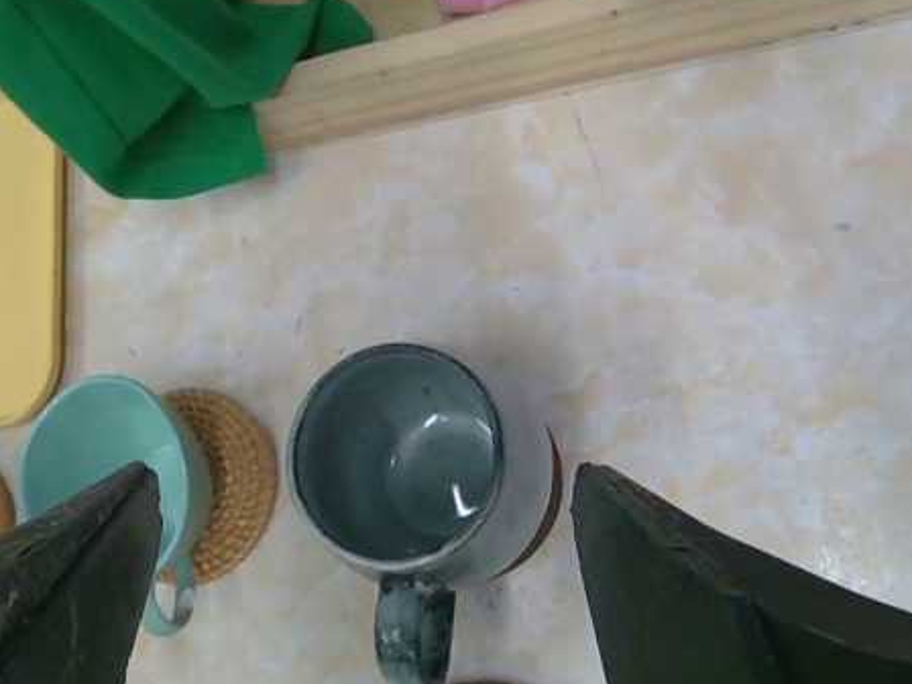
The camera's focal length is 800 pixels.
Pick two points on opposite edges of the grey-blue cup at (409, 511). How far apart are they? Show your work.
True span ≈ 9.4 cm
Edge pixels: (291, 436), (504, 571)
Span in pixels = sqrt((504 - 291)^2 + (571 - 436)^2) = 252 px
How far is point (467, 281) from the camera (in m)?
0.382
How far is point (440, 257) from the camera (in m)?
0.390
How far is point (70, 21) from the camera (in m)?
0.285
